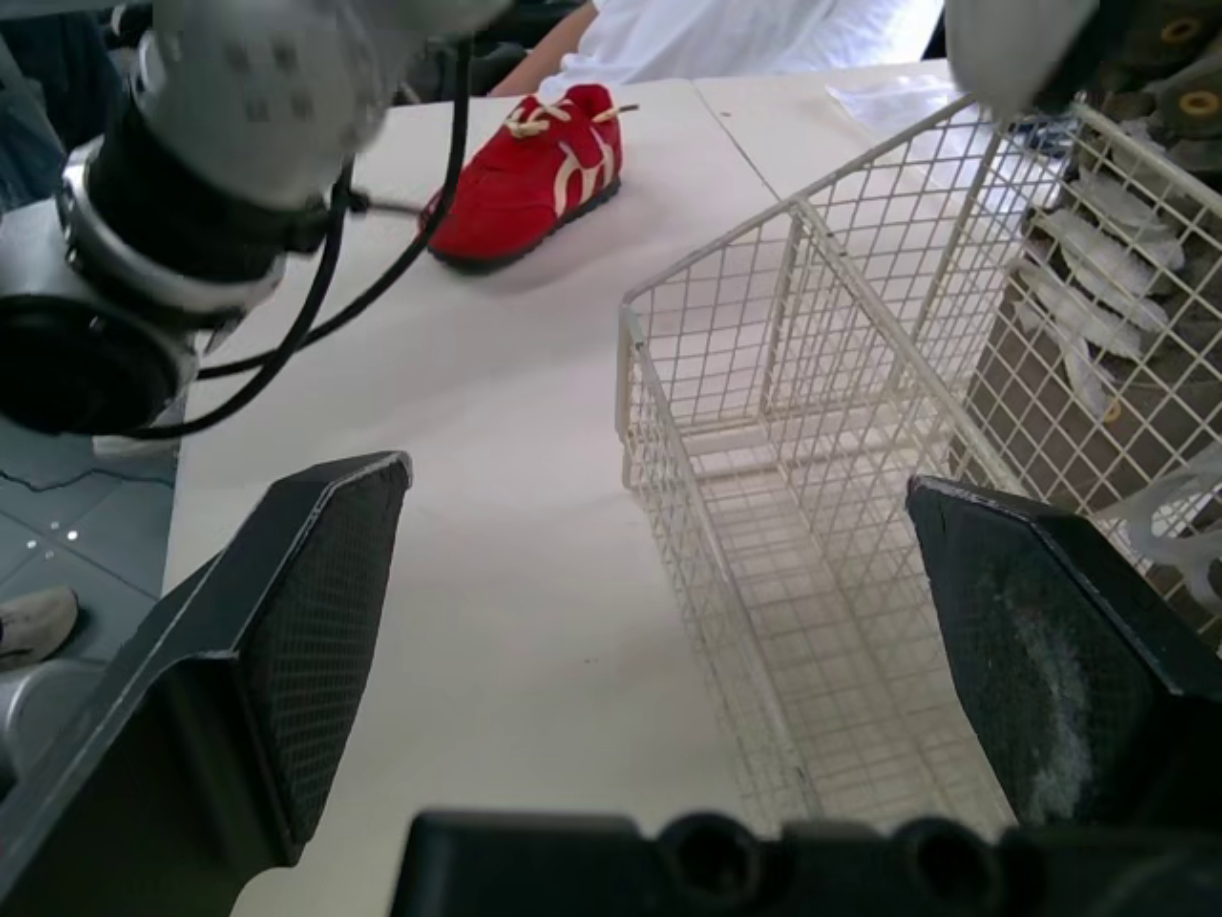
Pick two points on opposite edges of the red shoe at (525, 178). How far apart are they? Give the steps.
True span: about 6.8 cm
Edges: (489, 142), (568, 220)
Span in the image = sqrt((568 - 489)^2 + (220 - 142)^2) = 111 px
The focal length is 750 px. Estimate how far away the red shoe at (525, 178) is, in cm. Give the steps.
Depth = focal length * true span / span in the image = 750 * 6.8 / 111 = 45.9 cm
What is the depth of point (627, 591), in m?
0.305
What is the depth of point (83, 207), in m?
0.209
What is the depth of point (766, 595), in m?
0.302
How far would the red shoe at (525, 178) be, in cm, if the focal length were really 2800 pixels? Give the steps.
Depth = focal length * true span / span in the image = 2800 * 6.8 / 111 = 171.5 cm
